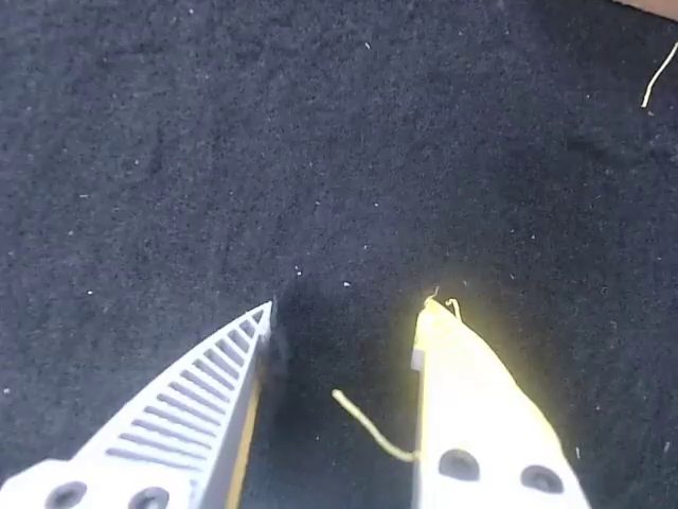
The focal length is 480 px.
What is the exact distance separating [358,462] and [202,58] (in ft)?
0.390

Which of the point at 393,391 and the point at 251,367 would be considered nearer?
the point at 251,367

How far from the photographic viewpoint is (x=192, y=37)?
136 millimetres

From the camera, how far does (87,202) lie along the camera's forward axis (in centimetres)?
12.9

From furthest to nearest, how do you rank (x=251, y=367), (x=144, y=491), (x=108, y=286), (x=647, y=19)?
(x=647, y=19) > (x=108, y=286) > (x=251, y=367) > (x=144, y=491)

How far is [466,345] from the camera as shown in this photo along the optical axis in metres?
0.106

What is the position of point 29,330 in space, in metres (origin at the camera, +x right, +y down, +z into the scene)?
(-0.077, 0.021, 0.125)

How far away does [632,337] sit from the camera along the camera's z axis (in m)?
0.140

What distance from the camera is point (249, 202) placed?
133 mm

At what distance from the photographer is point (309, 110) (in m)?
0.137

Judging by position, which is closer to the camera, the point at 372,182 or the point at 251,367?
the point at 251,367

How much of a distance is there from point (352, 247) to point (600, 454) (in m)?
0.090

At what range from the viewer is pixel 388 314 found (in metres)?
0.134

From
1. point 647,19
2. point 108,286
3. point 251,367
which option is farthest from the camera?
point 647,19

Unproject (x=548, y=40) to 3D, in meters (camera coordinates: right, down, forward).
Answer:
(0.067, -0.063, 0.147)

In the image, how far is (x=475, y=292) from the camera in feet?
0.448

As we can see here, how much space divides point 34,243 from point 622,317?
0.165 metres

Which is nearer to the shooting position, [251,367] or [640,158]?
[251,367]

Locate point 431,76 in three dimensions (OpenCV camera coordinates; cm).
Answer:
(3.1, -5.0, 14.2)

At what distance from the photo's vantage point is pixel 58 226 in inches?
5.03

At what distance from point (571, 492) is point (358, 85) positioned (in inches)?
4.38
